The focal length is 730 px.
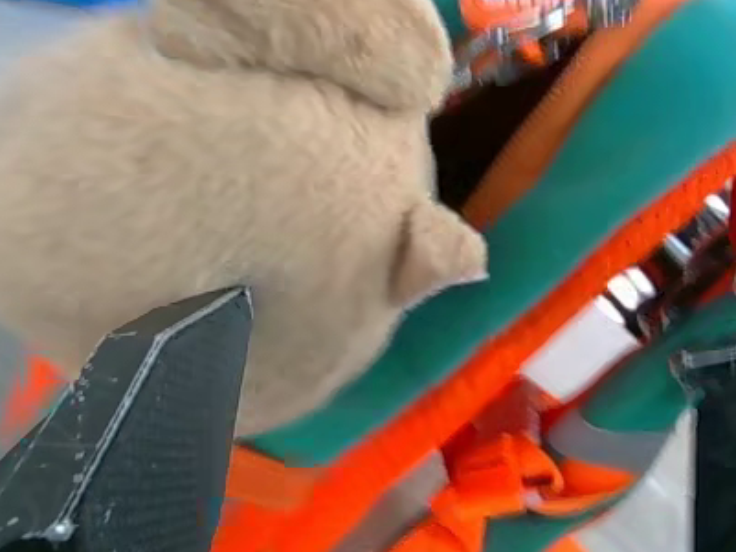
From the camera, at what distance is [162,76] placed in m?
0.111

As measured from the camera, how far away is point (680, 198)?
0.150m

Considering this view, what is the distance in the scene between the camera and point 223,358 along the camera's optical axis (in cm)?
9.2

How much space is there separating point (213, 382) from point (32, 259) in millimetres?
37

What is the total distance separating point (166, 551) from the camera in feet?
0.239

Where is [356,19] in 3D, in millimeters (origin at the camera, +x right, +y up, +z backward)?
(-2, 40, -113)

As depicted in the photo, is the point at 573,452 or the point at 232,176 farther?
the point at 573,452

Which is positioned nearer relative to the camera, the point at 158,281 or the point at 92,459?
the point at 92,459

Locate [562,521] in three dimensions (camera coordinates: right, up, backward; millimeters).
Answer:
(66, -84, -242)

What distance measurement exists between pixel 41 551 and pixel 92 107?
0.228ft

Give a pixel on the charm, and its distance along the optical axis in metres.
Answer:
(193,171), 0.107 metres

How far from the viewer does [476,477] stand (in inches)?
9.34

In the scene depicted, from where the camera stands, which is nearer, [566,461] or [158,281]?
[158,281]

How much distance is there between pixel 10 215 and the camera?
0.106 meters

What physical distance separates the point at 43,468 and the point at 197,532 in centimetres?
2.3

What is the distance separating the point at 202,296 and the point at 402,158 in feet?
0.138

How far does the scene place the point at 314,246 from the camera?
0.364 feet

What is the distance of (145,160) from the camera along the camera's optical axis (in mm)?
107
